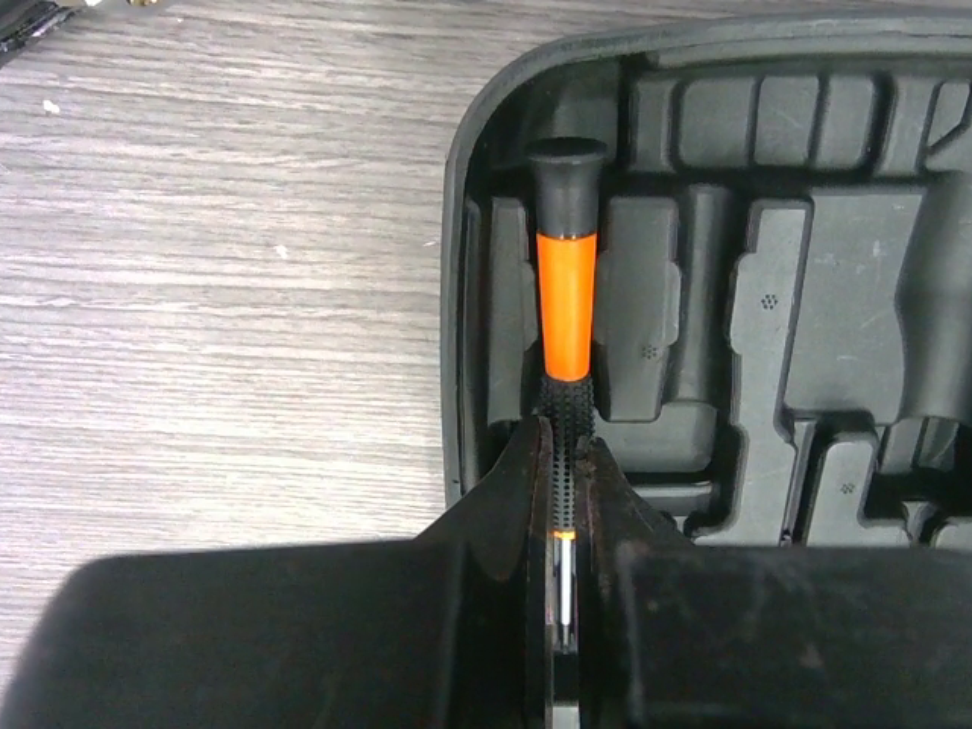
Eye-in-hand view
Is the case at [910, 312] leftwards compared to the claw? Yes or no?
No
Is the gripper going to be short of the case at [910, 312] even after moving 0.04 meters in the direction it points? Yes or no?
No
